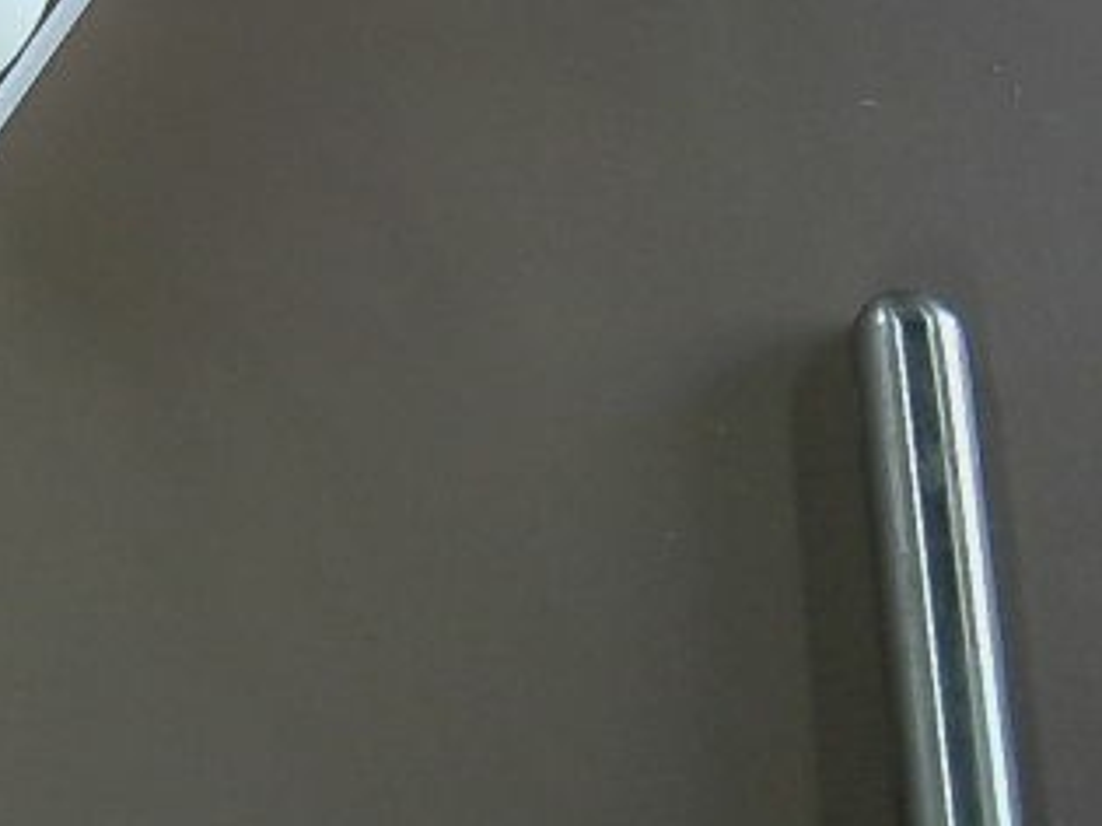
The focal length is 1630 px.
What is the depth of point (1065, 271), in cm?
37.6
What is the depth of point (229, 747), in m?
0.356
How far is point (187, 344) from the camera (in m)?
0.372
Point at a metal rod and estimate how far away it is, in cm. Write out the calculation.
Pixel: (918, 369)
Opposite edges: (898, 684), (1003, 673)
Apparent size = sqrt((1003 - 898)^2 + (684 - 673)^2) = 106 px
Real size ≈ 2.2 cm
Distance from the camera = focal length * real size / apparent size = 1630 * 2.2 / 106 = 33.8 cm
